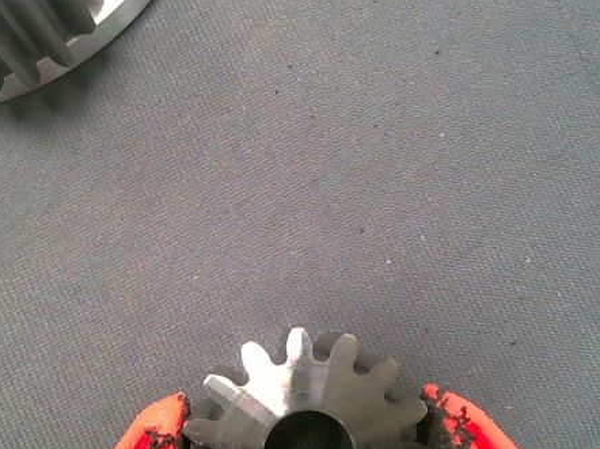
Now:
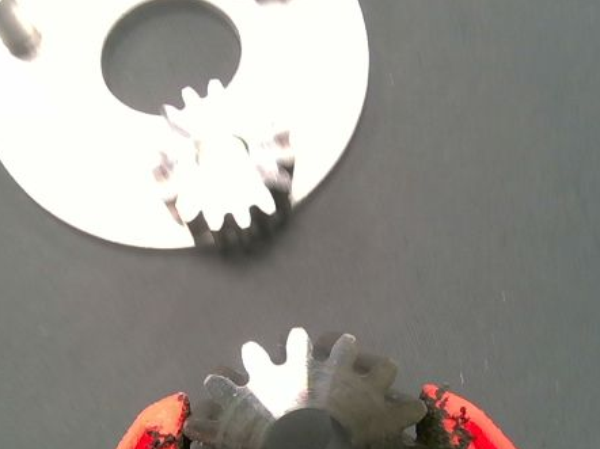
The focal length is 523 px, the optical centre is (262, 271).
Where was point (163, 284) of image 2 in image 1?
out of view
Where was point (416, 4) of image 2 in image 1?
out of view
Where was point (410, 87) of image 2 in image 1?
out of view
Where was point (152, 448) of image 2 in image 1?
on the gripper
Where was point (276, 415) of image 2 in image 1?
moved
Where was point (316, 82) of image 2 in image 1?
out of view
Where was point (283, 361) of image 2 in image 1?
on the gripper
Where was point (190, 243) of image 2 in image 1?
out of view
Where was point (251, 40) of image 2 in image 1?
out of view
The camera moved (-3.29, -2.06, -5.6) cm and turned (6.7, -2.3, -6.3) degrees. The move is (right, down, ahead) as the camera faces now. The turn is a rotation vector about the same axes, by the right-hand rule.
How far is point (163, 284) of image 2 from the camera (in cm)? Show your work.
In image 1: out of view, so can't triangulate
Estimated depth ~ 17.3 cm
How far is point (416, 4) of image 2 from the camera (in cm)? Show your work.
In image 1: out of view, so can't triangulate
Estimated depth ~ 19.9 cm
